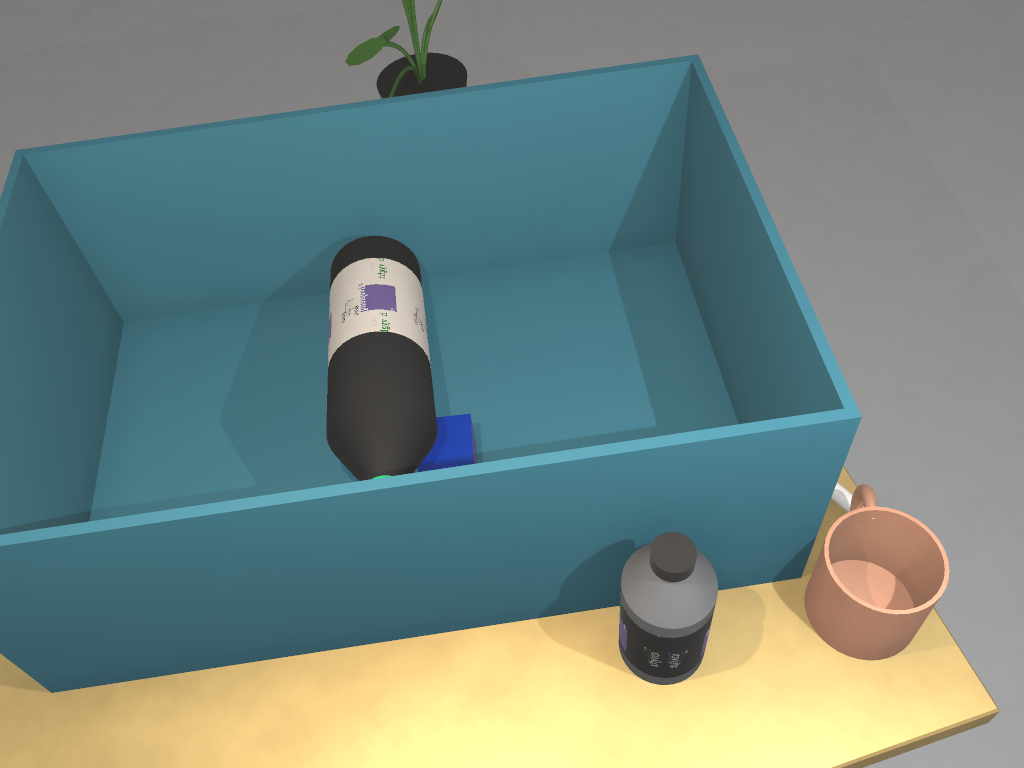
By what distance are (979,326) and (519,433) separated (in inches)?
54.85

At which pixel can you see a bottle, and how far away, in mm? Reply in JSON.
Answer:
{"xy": [666, 609], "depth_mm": 619}

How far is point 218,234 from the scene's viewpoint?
2.956 ft

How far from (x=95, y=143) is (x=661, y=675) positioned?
64.2 centimetres

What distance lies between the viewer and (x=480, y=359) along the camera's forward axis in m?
0.910

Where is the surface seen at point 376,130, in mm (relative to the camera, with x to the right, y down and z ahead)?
(-120, -225, 832)

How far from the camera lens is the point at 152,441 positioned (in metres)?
0.877

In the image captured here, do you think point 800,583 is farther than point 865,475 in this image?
No

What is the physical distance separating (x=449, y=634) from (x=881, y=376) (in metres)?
1.339

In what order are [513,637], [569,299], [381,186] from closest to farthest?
[513,637] → [381,186] → [569,299]

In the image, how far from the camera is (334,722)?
705 millimetres

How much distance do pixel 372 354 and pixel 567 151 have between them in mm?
283

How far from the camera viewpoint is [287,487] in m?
0.835

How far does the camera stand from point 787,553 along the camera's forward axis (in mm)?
712

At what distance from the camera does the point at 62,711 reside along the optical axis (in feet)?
2.382

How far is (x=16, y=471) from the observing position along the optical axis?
0.717 meters

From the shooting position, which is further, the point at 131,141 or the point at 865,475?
the point at 865,475

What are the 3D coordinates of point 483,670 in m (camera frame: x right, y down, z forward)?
(-0.022, 0.221, 0.722)
